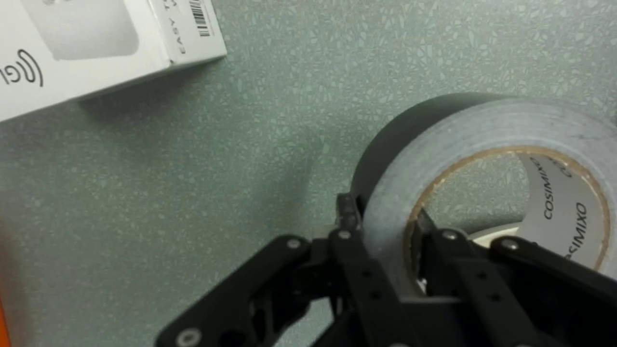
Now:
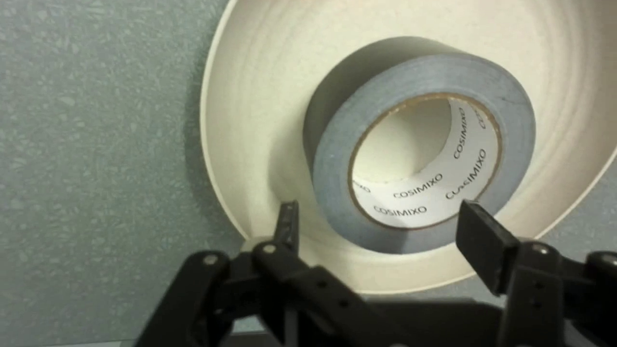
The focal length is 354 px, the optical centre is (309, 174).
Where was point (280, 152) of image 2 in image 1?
hidden
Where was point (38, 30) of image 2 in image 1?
hidden
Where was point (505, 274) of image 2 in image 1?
on the gripper
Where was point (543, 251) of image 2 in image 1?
on the gripper
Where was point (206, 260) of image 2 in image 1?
on the gripper
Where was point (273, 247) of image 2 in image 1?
on the gripper
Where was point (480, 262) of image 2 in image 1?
on the gripper
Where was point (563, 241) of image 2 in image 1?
out of view
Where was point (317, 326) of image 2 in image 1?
on the gripper
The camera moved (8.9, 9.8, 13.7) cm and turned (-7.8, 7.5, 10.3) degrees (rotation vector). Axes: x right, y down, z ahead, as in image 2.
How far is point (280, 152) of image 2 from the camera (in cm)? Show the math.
Match in image 1: hidden, so can't triangulate
Depth by eye: about 21.6 cm
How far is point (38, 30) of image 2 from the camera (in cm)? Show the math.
Match in image 1: hidden, so can't triangulate
Depth by eye: about 18.1 cm
